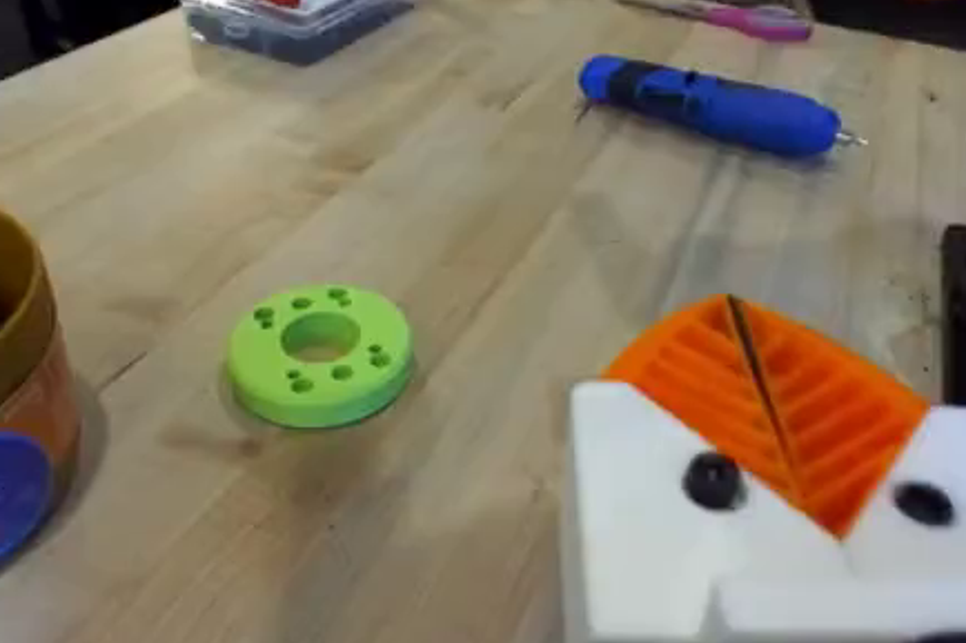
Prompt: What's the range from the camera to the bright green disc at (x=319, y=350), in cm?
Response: 40.9 cm

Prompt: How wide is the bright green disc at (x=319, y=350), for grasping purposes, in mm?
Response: 85 mm

